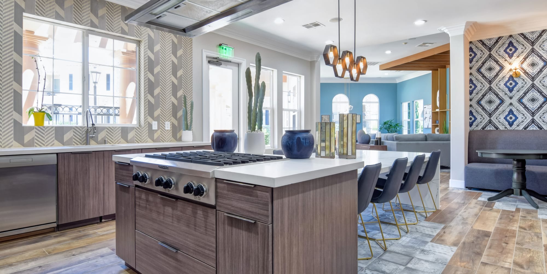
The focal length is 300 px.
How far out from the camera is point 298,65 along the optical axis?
668cm

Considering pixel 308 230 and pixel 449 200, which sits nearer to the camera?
pixel 308 230

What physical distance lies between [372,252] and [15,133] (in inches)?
140

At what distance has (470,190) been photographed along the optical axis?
4789 mm

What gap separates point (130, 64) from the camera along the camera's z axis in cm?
401

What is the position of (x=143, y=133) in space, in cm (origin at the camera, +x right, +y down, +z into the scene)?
(-173, -5, 402)

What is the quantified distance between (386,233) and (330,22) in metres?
3.43

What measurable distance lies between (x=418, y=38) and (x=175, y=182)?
6550 millimetres

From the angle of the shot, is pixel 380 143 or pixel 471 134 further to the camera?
pixel 380 143

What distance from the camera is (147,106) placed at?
4.06 m

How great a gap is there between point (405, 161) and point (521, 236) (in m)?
1.40

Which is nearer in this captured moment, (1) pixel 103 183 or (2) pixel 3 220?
(2) pixel 3 220

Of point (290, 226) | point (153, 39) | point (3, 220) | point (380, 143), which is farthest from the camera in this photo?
point (380, 143)

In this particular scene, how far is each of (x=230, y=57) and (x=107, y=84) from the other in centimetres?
203

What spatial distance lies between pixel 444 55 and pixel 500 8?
3287mm

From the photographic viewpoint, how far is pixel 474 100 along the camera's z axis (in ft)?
17.5

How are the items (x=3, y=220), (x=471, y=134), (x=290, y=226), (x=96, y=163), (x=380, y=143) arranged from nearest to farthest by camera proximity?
(x=290, y=226)
(x=3, y=220)
(x=96, y=163)
(x=471, y=134)
(x=380, y=143)

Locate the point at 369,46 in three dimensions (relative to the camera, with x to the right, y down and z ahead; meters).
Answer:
(2.23, -2.11, 7.03)

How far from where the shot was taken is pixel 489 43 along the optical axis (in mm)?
5191

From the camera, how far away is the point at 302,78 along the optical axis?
6.84 meters

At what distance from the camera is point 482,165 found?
4863 mm

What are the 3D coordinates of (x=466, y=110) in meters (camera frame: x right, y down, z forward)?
(3.32, -0.46, 5.18)

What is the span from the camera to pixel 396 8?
4301mm
